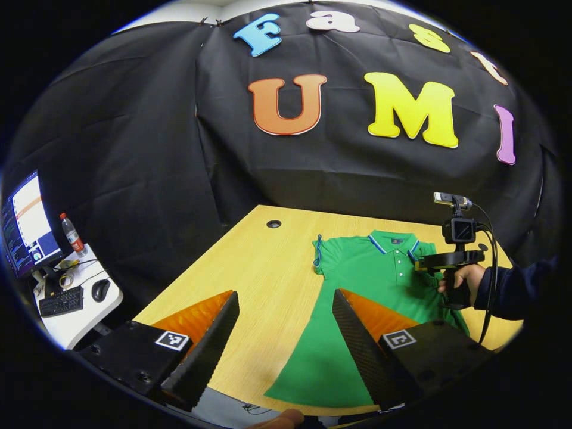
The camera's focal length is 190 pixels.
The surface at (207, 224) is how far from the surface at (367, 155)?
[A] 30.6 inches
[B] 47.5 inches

A

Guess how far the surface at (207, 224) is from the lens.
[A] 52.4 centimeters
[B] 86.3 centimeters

B

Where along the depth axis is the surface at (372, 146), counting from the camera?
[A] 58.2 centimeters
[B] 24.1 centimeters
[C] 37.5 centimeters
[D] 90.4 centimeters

A

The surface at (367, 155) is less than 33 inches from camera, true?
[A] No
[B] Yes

B

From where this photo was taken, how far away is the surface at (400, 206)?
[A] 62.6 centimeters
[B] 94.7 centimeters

A

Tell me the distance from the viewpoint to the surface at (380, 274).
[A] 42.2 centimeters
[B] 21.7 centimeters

A

